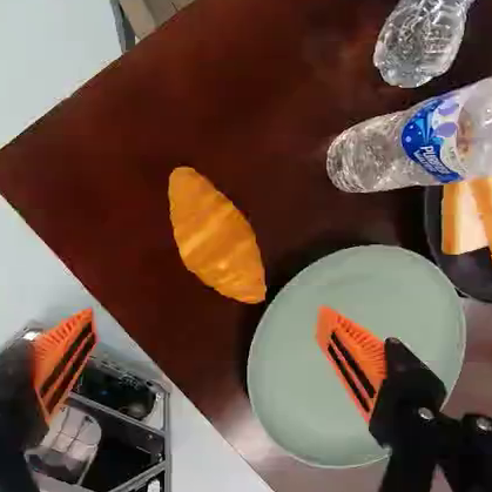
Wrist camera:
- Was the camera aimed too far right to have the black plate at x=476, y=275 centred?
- no
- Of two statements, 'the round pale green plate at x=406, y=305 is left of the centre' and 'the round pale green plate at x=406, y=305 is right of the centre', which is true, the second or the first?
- the second
